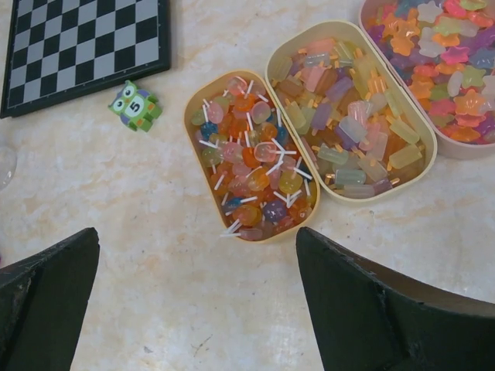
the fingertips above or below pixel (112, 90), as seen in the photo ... below
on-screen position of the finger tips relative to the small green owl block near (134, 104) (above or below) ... below
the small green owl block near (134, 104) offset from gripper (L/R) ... left: 9 centimetres
